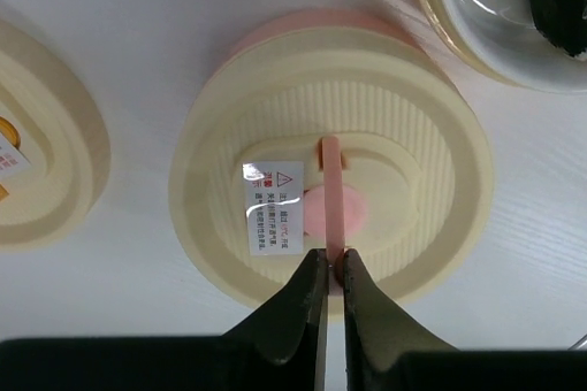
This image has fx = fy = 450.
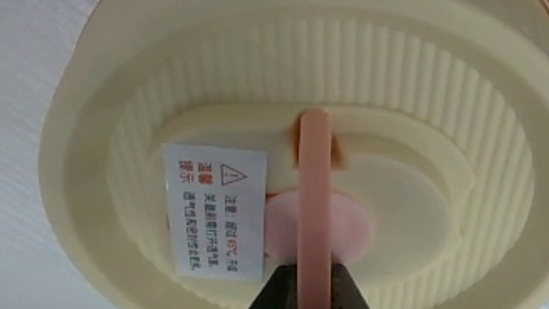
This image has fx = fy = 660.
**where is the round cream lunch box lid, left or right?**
right

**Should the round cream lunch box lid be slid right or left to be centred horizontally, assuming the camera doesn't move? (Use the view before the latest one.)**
right

